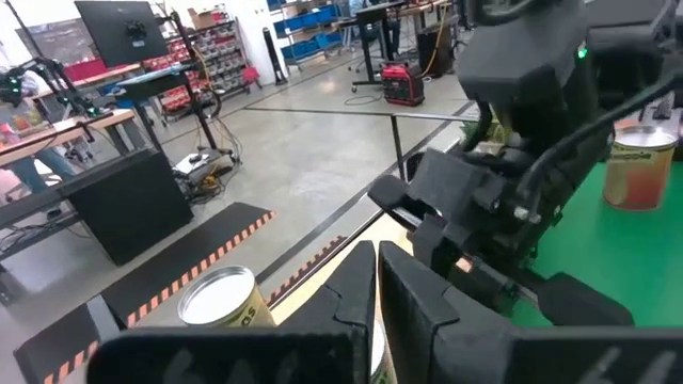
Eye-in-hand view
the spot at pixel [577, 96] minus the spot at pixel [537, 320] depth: -17.8 cm.
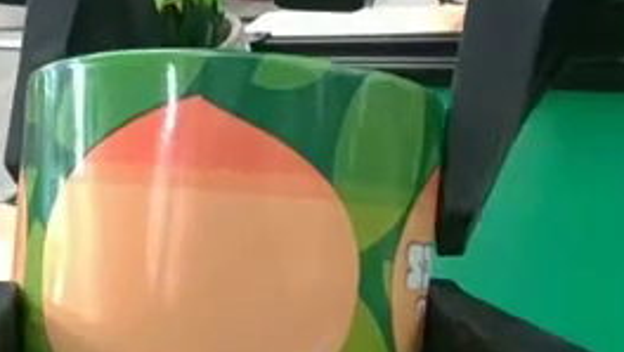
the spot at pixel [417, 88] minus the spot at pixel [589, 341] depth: -30.5 cm.
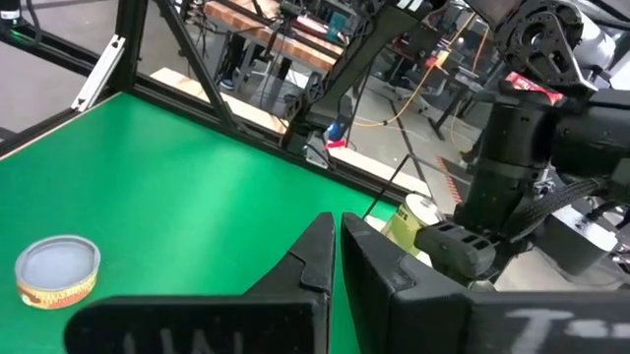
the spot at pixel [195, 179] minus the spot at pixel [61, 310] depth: 22.1 cm.
